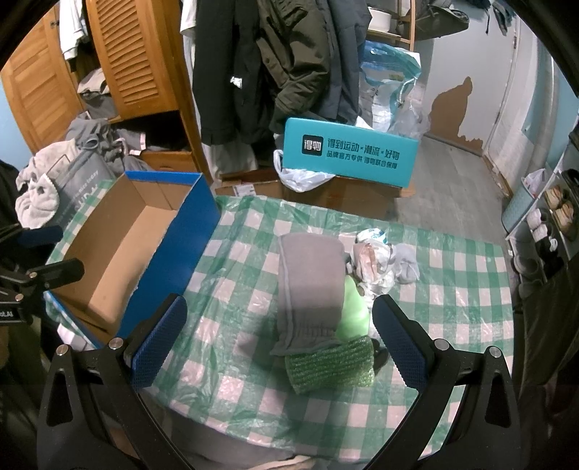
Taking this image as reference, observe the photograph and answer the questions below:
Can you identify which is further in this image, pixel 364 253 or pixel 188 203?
pixel 188 203

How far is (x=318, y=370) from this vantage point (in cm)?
22.4

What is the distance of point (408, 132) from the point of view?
0.474 meters

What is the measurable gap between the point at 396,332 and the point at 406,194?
652mm

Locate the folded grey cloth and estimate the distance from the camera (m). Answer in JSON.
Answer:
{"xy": [309, 289], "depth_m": 0.290}

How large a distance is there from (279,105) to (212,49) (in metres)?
0.269

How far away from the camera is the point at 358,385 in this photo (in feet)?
0.722

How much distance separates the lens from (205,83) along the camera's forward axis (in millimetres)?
504

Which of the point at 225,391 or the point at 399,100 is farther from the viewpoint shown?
the point at 399,100

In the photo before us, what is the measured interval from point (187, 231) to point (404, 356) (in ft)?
1.055

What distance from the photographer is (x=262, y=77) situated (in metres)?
0.502

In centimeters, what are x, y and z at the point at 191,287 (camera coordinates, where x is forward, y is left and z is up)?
(33.8, 14.5, -8.9)

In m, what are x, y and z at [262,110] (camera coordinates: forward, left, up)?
(0.572, 0.051, 0.356)

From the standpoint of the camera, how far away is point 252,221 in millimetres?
397

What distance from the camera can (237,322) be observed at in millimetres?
304

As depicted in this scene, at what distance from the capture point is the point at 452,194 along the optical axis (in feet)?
3.037

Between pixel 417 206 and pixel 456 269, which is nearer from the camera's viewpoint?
pixel 456 269

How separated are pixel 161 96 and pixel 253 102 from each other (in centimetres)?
40.5
